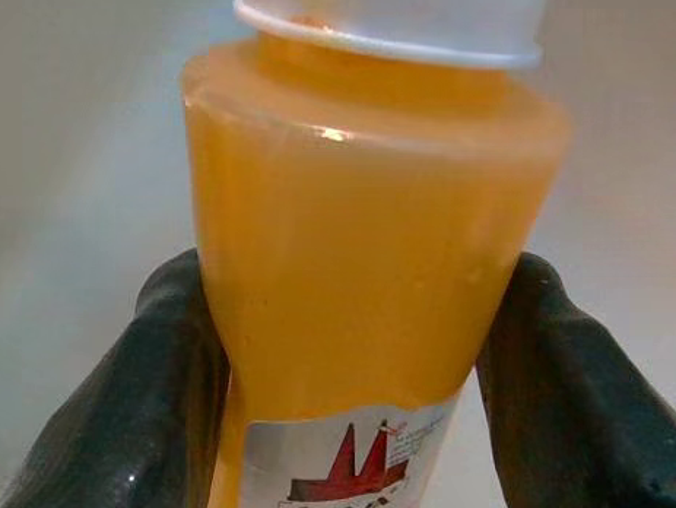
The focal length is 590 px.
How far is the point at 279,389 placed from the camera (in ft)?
0.24

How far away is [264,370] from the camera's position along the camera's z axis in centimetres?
7.4

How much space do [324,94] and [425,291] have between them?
2.5cm

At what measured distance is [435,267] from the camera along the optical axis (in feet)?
0.22

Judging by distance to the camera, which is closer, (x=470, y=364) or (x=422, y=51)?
(x=422, y=51)

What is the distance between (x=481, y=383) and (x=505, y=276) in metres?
0.02

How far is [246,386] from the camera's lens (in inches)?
2.98

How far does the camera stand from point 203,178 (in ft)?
0.22

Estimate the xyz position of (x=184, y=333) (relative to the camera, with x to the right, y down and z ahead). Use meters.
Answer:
(-0.017, 0.009, 0.066)

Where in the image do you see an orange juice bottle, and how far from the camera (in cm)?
(371,253), 6.4 cm

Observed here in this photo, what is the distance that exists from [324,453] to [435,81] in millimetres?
49

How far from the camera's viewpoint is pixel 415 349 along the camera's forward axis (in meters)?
0.07

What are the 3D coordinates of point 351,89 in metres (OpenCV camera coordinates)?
(0.001, -0.017, 0.061)

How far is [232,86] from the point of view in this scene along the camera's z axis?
0.205 ft

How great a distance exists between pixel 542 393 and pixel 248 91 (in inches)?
1.86

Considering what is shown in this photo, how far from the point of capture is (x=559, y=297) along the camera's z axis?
0.08m
